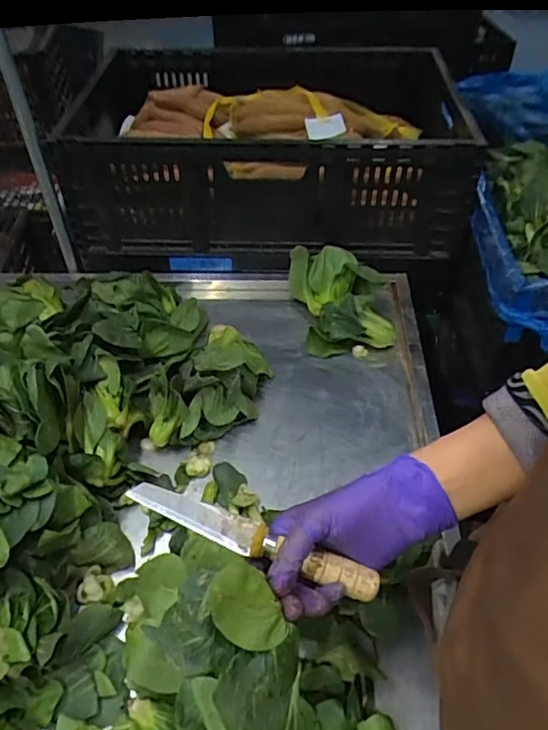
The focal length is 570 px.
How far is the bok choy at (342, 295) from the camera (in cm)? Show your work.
Opposite edges: (330, 246), (330, 356)
Real span parallel to the image plane ≈ 16.3 cm
Apparent span = 356 − 246 = 110 px
Distance = focal length × real span / apparent span = 570 × 16.3 / 110 = 84.5 cm
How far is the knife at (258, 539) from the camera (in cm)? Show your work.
Opposite edges: (128, 491), (379, 589)
Real span parallel to the image plane ≈ 21.2 cm
Apparent span = √((379 − 128)² + (589 − 491)²) = 269 px
Distance = focal length × real span / apparent span = 570 × 21.2 / 269 = 44.9 cm
